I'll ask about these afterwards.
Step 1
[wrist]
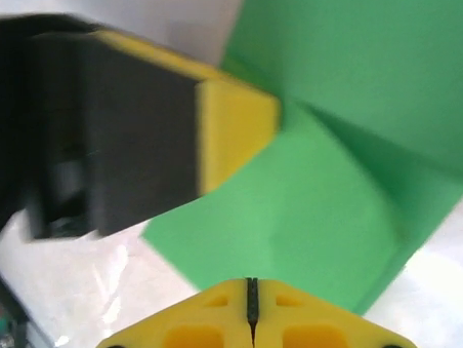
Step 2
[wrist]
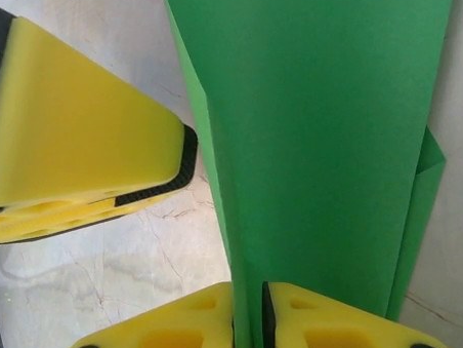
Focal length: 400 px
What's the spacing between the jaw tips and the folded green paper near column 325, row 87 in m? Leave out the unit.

0.055

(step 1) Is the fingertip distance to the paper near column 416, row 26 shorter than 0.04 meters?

No.

